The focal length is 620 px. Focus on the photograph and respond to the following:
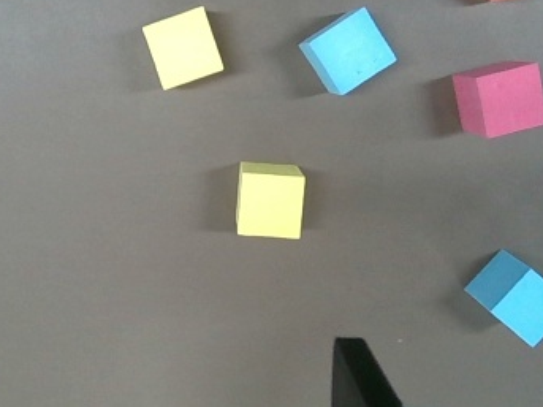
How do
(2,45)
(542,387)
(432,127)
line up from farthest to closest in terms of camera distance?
(542,387), (432,127), (2,45)

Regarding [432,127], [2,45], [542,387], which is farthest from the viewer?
[542,387]

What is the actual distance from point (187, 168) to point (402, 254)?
251mm

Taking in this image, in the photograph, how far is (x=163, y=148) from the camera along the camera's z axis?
0.638 meters

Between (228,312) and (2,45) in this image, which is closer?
(2,45)

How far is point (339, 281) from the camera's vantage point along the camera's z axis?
0.695 meters

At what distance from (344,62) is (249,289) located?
26.7 cm

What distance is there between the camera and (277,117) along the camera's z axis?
0.644m

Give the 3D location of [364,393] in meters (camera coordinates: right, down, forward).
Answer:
(0.018, 0.038, 0.131)

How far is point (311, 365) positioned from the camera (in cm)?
71.5

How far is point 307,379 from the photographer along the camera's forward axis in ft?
2.360

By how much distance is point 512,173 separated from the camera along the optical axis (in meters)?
0.687

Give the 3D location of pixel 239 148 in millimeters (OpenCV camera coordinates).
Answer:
(-34, -59, 647)

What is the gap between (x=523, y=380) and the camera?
748 mm

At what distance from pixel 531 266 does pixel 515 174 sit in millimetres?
104

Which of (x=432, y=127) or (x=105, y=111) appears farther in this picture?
(x=432, y=127)

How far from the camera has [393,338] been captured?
71.8 centimetres

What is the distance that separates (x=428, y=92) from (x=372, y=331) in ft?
0.878

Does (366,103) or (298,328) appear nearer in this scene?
(366,103)

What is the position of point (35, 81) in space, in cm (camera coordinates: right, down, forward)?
(-24.5, -12.6, 60.6)

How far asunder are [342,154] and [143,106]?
0.216 m

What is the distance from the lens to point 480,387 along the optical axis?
2.440 ft

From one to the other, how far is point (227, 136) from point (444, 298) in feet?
0.977
